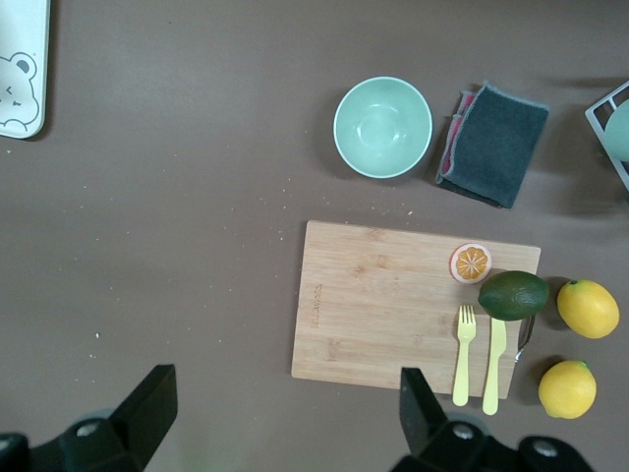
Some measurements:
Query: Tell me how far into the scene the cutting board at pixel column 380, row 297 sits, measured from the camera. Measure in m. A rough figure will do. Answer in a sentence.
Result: The image puts the cutting board at pixel column 380, row 297 at a depth of 0.54m.
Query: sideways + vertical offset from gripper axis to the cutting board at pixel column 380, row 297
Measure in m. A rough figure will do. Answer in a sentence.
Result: In the gripper's own frame, pointing the fingers straight at the cutting board at pixel column 380, row 297 calls for a shift of 0.10m to the right and 0.07m down.
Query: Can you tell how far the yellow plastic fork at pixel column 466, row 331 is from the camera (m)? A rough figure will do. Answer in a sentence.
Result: The yellow plastic fork at pixel column 466, row 331 appears at a camera distance of 0.53m.
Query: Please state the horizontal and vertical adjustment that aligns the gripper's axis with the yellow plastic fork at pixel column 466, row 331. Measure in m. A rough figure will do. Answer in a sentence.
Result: The alignment correction needed for the yellow plastic fork at pixel column 466, row 331 in gripper coordinates is 0.22m to the right and 0.12m down.
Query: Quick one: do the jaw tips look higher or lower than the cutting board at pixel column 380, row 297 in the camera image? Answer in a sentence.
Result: The jaw tips are lower in the camera image.
